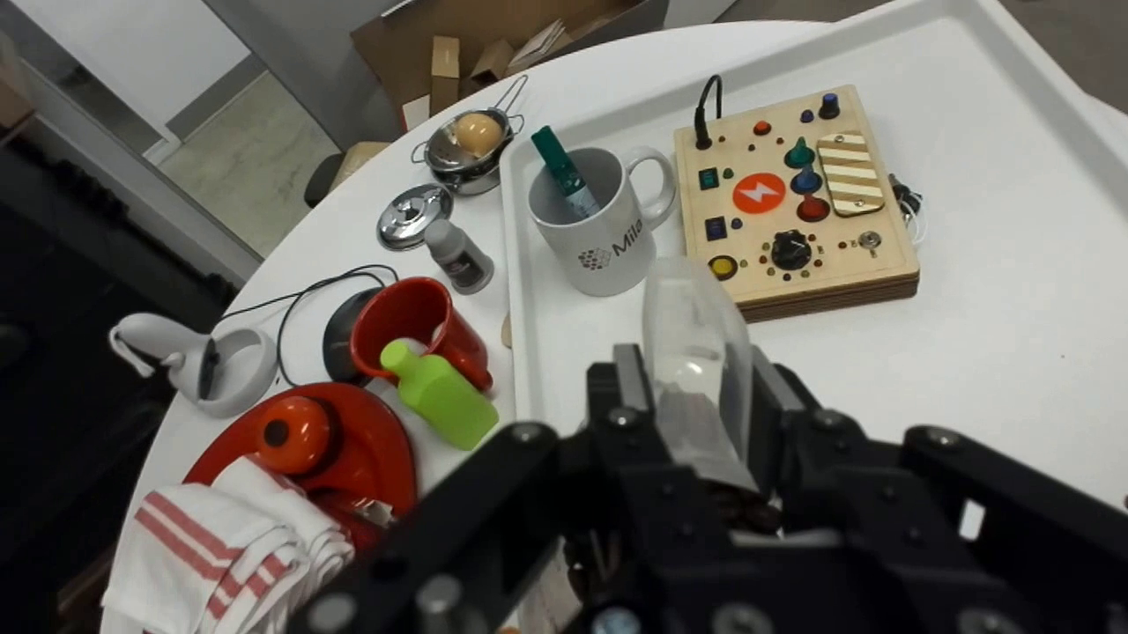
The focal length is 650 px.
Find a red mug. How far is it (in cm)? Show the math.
Position in the image: (459, 343)
Endpoints: (354, 325), (478, 337)
Size in pixels = sqrt((478 - 354)**2 + (337 - 325)**2) = 125 px
Actual size ~ 10.1 cm
Depth = focal length * actual size / size in pixels = 650 * 10.1 / 125 = 52.5 cm
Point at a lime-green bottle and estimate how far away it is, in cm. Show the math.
Position in the image: (445, 397)
Endpoints: (416, 413), (457, 370)
Size in pixels = sqrt((457 - 416)**2 + (413 - 370)**2) = 59 px
Actual size ~ 4.2 cm
Depth = focal length * actual size / size in pixels = 650 * 4.2 / 59 = 46.3 cm
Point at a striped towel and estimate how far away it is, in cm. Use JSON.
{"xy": [211, 564], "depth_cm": 44.2}
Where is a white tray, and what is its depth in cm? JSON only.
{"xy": [978, 184], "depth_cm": 48.5}
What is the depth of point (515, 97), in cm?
76.8
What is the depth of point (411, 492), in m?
0.501
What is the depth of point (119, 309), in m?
0.799
